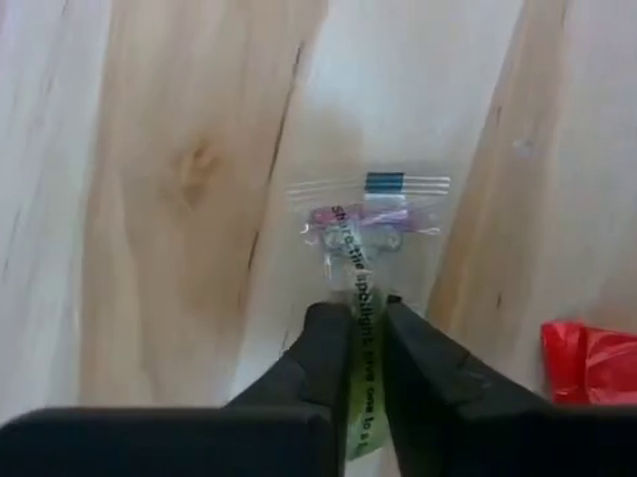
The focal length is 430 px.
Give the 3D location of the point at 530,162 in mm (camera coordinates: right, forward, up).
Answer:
(52, 104, 19)

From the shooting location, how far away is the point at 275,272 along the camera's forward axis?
104mm

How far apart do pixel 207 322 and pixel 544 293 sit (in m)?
0.087

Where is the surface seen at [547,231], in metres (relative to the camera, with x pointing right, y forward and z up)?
(0.058, 0.108, 0.002)

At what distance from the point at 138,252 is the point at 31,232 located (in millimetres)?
24

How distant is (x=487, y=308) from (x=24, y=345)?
115 millimetres

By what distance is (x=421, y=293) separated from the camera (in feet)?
0.355

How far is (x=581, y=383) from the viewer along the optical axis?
4.31 inches

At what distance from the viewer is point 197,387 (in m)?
0.109

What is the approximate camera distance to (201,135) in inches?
3.79

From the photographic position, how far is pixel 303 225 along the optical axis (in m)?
0.102

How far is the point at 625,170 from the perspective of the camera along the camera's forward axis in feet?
0.349

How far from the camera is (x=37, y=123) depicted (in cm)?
9.3

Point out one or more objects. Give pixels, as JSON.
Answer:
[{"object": "small clear wrapped candy", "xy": [368, 225]}, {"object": "clear wrapper", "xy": [360, 294]}]

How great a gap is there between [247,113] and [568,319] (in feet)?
0.322
